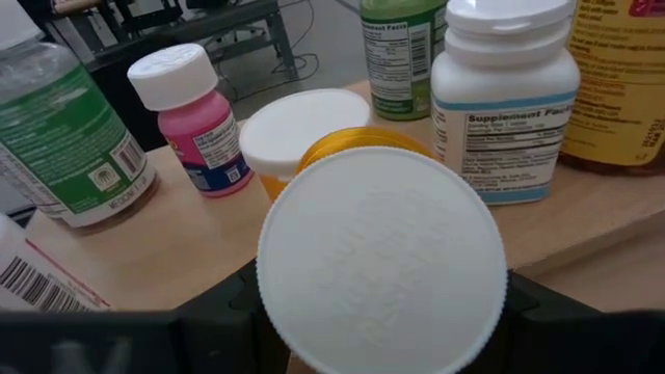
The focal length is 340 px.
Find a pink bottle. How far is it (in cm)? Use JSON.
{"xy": [197, 124], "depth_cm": 16.7}
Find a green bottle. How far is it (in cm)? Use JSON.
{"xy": [400, 52], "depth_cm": 18.9}
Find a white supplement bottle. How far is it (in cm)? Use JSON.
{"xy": [508, 94], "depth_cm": 11.5}
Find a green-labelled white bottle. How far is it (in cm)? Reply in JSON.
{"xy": [62, 124], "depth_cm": 16.2}
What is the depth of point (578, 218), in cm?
14.0
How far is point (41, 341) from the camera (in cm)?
3.3
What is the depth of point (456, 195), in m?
0.063
